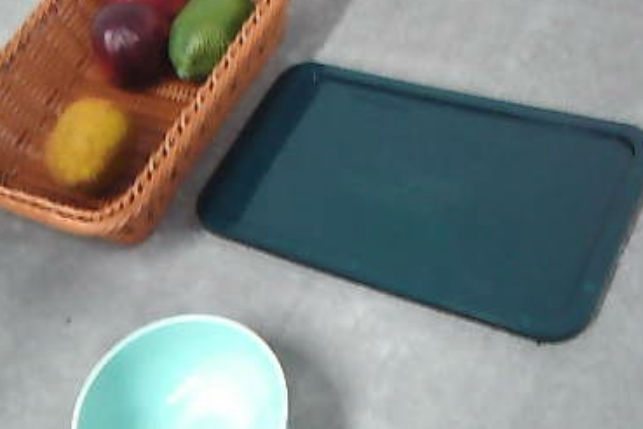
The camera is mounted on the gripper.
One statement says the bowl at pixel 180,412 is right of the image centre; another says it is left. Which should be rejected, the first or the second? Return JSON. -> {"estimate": "the first"}
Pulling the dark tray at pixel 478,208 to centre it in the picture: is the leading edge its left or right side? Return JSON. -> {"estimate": "left"}
